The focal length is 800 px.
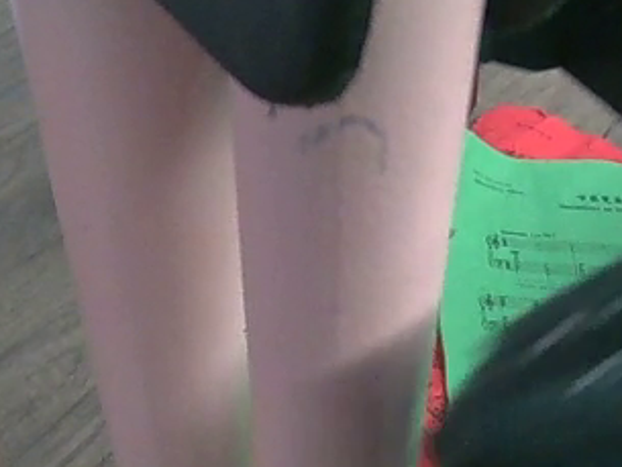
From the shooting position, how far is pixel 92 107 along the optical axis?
0.067 meters

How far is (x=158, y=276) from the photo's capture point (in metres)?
0.078

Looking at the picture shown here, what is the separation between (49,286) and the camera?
416 millimetres

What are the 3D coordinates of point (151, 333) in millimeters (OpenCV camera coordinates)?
(-16, 10, 82)

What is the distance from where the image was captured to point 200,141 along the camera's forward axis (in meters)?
0.070

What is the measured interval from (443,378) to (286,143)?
350mm

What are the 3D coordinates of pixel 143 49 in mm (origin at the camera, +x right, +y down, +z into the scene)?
(-13, -14, 64)

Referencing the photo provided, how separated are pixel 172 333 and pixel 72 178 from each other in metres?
0.020

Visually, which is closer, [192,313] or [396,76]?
[396,76]

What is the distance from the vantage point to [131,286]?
7.9cm

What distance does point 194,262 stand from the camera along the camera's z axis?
0.078 meters

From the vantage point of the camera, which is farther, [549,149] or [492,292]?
[549,149]

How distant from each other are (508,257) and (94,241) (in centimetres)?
38.3

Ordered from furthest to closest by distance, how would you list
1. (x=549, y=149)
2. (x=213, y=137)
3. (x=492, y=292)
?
(x=549, y=149) → (x=492, y=292) → (x=213, y=137)

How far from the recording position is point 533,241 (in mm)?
447

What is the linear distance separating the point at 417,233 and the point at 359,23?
15mm

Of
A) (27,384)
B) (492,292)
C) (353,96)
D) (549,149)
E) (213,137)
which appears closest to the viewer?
(353,96)

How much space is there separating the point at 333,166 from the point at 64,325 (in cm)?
37.5

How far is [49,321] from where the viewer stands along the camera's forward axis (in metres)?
0.401

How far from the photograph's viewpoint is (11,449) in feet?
1.146

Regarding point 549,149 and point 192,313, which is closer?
point 192,313

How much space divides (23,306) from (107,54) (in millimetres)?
370

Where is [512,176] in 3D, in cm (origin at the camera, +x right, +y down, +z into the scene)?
(12.2, -3.4, 48.4)
